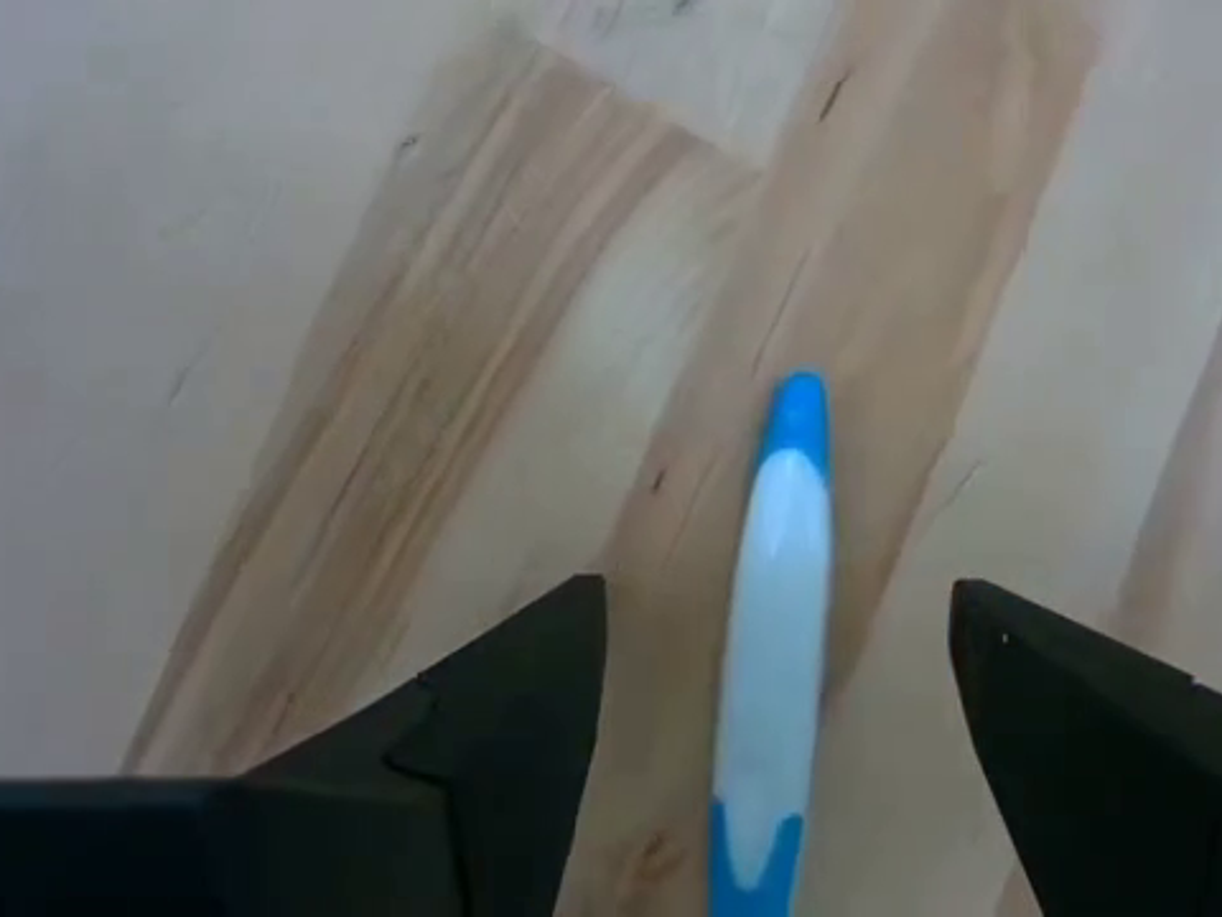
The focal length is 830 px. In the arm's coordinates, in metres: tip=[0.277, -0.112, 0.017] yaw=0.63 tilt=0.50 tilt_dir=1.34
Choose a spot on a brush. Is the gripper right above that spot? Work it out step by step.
Brush: pixel (780, 587)
Where the gripper would land: (762, 602)
Gap right in the picture ≈ 0.003 m
Gap up in the picture ≈ 0.002 m
Picture right, in the arm's axes = (cos(yaw), sin(yaw)) = (cos(0.63), sin(0.63)) = (0.808, 0.589)
Picture up, in the arm's axes = (-sin(yaw), cos(yaw)) = (-0.589, 0.808)
Move = gap right × picture right + gap up × picture up = 0.003 × (0.808, 0.589) + 0.002 × (-0.589, 0.808) = (0.001, 0.003) m
Target = tip + move = (0.277, -0.112) + (0.001, 0.003) = (0.278, -0.109) m
Distance to move = √(0.001² + 0.003²) = 0.003 m
Lined up (within 0.02 m)? 0.003 < 0.02, so yes
